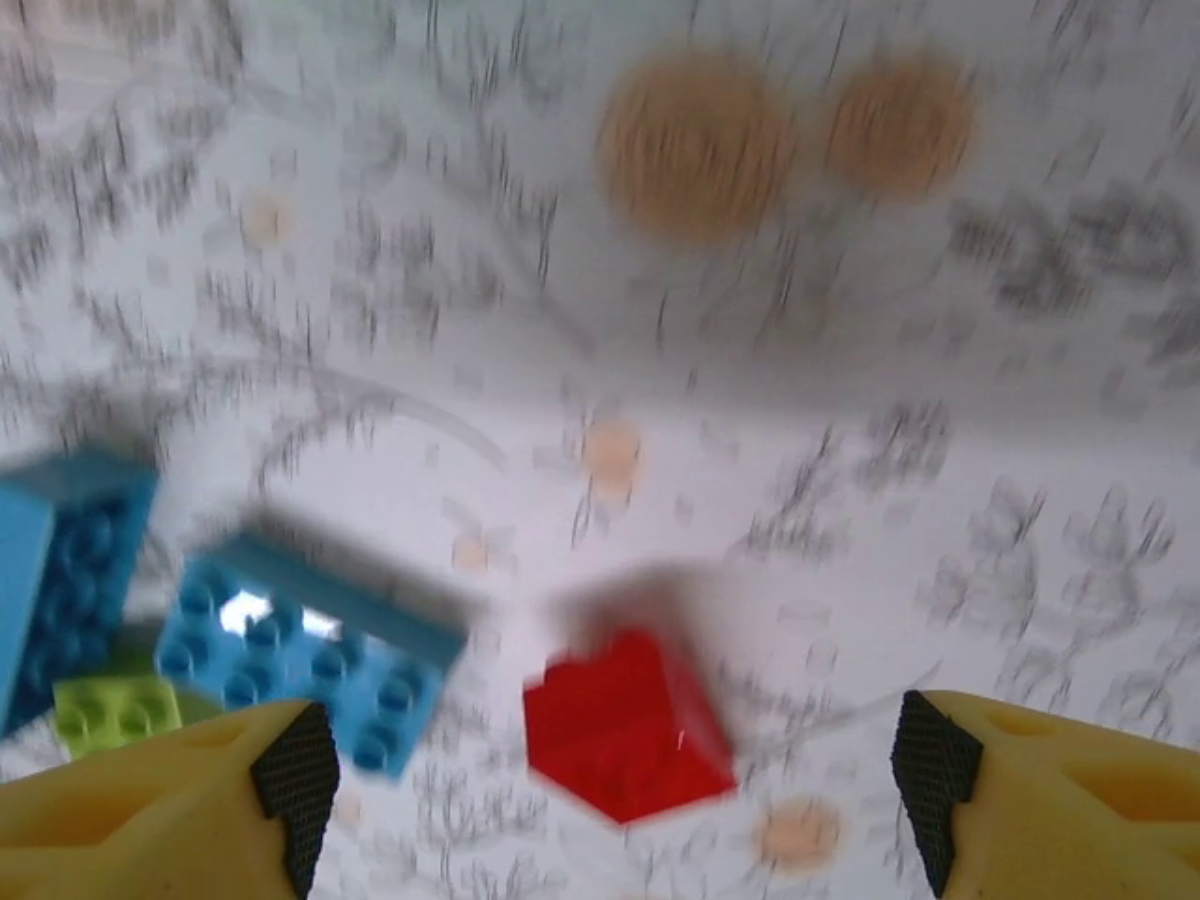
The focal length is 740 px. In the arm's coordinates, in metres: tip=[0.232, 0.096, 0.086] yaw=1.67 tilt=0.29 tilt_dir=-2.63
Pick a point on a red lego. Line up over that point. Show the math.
Red lego: pixel (625, 732)
Spot straight below the gripper: (648, 547)
Error right in the picture ~ -0.003 m
Error up in the picture ~ -0.031 m
Picture right, in the arm's axes = (cos(yaw), sin(yaw)) = (cos(1.67), sin(1.67)) = (-0.099, 0.995)
Picture up, in the arm's axes = (-sin(yaw), cos(yaw)) = (-0.995, -0.099)
Move = error right * picture right + error up * picture up = -0.003 * (-0.099, 0.995) + (-0.031) * (-0.995, -0.099) = (0.031, 0.000) m
New position = tip + move = (0.232, 0.096) + (0.031, 0.000) = (0.263, 0.096) m
Length of the move = sqrt(0.031**2 + 0.000**2) = 0.031 m
Lined up already (within 0.02 m)? 0.031 >= 0.02, so no
